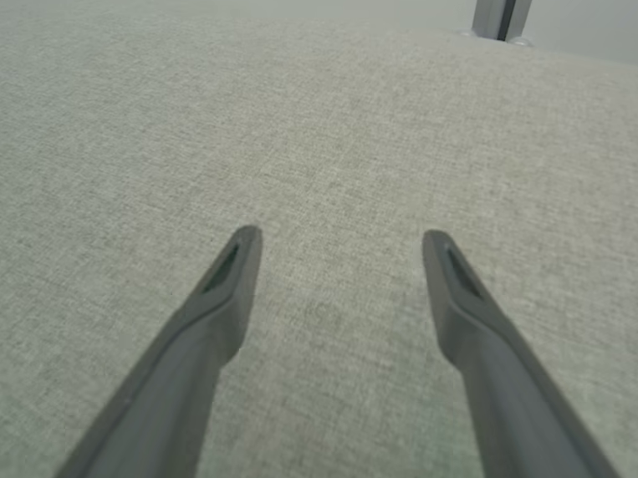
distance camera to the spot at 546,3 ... 0.453 m
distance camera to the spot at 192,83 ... 0.220 m
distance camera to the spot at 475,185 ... 0.156 m
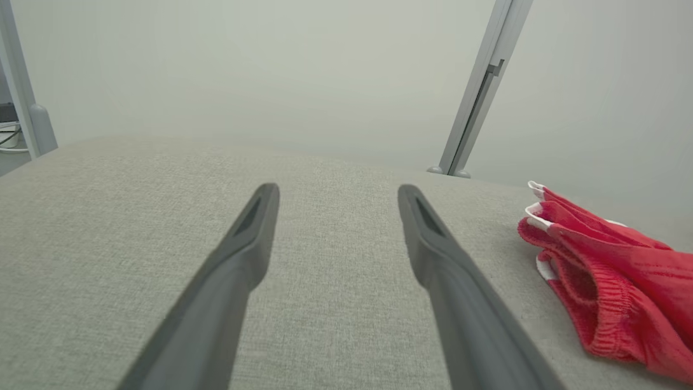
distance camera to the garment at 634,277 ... 0.209 m
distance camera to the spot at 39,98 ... 0.706 m
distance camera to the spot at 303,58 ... 0.627 m
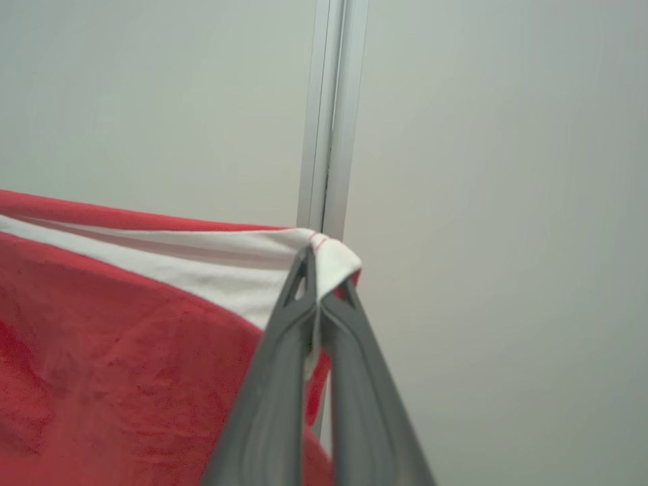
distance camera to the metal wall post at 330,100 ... 0.457 m
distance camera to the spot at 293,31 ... 0.458 m
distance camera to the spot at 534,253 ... 0.418 m
